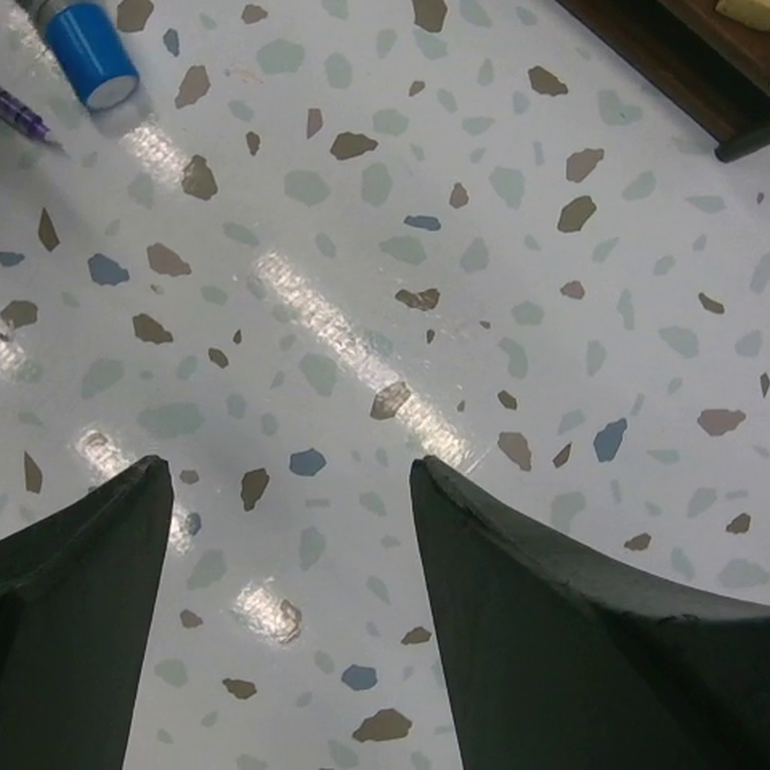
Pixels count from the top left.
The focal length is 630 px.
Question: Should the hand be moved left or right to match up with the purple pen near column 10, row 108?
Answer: Left.

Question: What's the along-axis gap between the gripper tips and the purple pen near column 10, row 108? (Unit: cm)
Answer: About 17.9 cm.

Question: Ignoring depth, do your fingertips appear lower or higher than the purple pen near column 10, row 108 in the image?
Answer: Lower.

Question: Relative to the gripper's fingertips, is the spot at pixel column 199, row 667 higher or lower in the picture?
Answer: Lower.

